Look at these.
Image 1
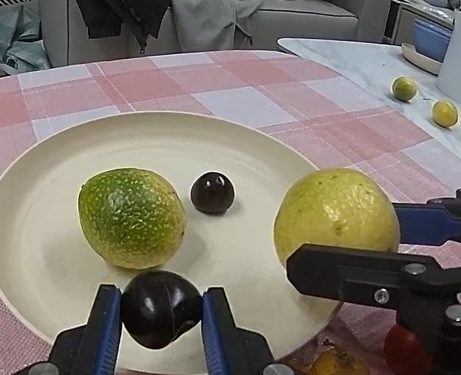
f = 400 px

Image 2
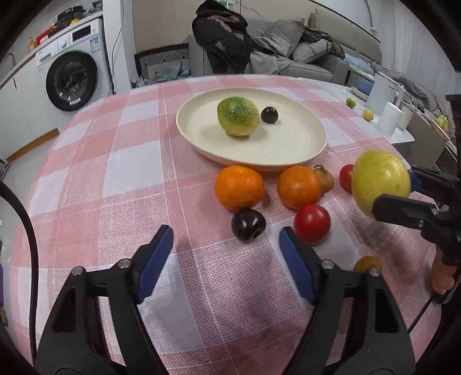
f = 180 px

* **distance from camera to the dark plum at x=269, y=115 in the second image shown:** 23.9 cm.
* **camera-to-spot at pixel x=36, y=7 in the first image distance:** 142.3 cm.
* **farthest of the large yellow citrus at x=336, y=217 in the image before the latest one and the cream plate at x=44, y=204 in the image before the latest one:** The cream plate.
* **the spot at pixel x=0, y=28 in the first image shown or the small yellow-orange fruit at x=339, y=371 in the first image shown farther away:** The spot at pixel x=0, y=28 in the first image shown.
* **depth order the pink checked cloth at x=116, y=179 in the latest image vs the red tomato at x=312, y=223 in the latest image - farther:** The pink checked cloth.
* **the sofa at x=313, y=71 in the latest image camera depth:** 111.6 cm.
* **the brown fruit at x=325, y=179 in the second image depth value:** 15.4 cm.
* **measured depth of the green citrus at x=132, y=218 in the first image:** 17.0 cm.
